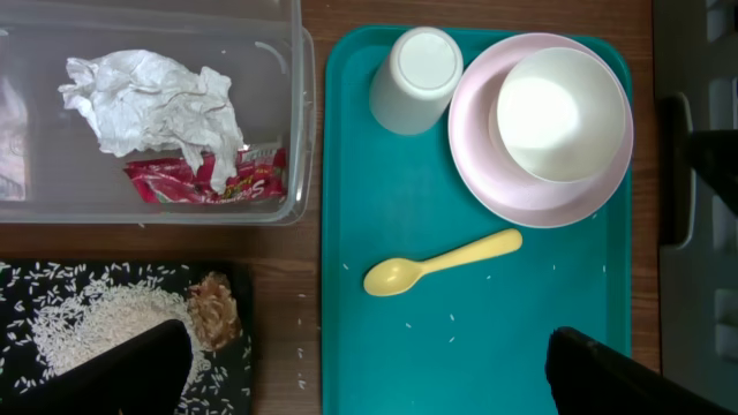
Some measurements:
Operator: Determine the left-right offset of the white cup seen at (419, 74) from the fingertips.
1: 1.4 inches right
2: 1.4 inches left
Robot: 1
Operator: which way to nudge the arm for the yellow spoon seen at (396, 274), left or right
1: right
2: left
Robot: 1
Operator: How far forward must the end effector still travel before its fingertips draw level with the white cup seen at (419, 74)?
1: 22.0 inches
2: 13.9 inches
3: 8.8 inches
Robot: 3
